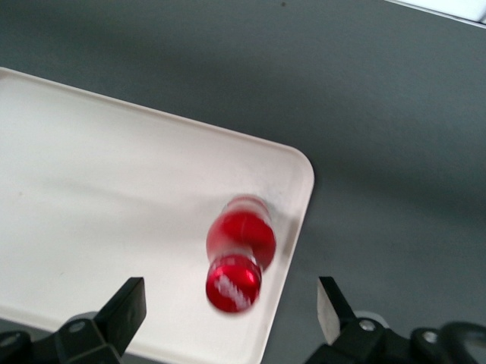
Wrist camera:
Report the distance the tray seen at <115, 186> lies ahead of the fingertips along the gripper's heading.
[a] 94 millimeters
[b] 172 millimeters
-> [b]
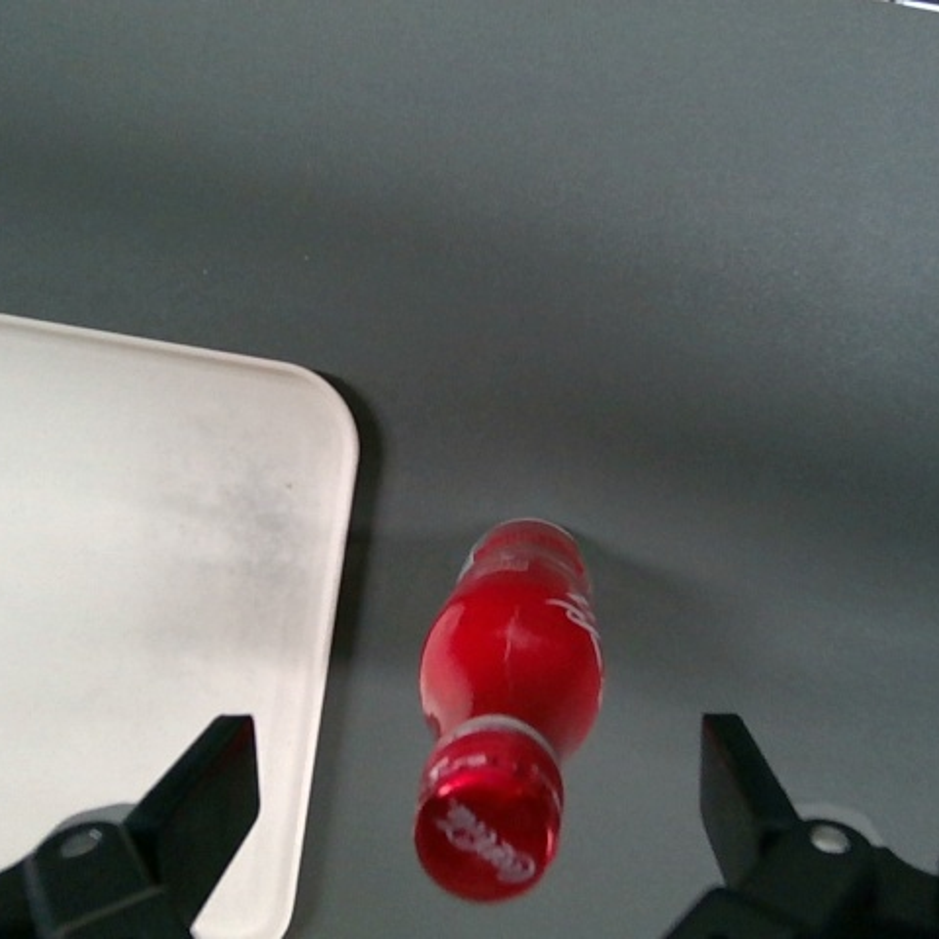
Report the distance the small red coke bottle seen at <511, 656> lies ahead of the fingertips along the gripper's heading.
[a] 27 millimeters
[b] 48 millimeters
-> [a]
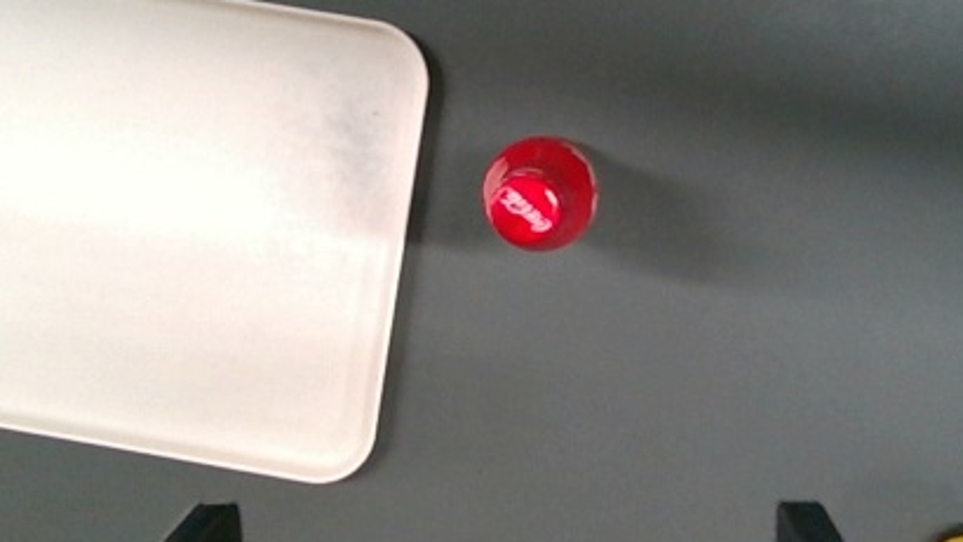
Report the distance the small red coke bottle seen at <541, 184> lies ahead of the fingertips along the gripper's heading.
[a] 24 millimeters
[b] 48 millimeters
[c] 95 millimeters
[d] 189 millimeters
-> [d]
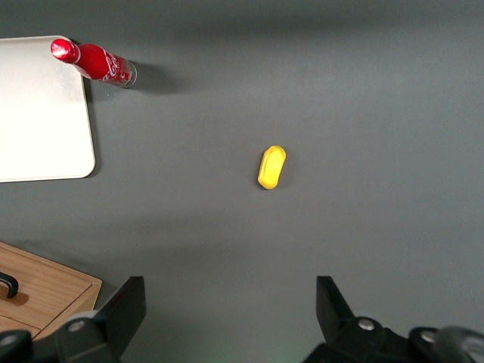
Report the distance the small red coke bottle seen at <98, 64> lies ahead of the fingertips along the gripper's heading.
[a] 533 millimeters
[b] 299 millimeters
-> [b]
